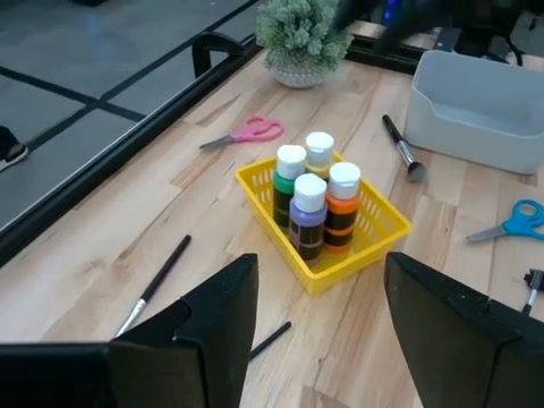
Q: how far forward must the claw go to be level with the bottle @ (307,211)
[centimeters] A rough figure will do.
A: Around 20 cm.
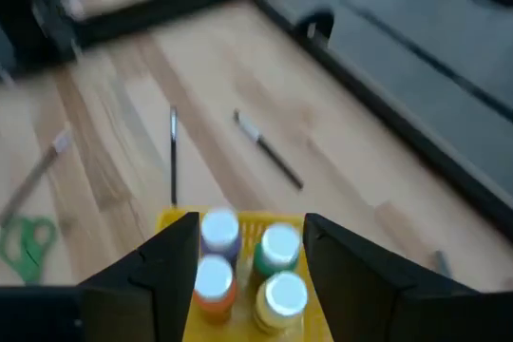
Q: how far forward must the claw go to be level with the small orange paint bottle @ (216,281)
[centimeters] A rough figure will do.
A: Around 6 cm.
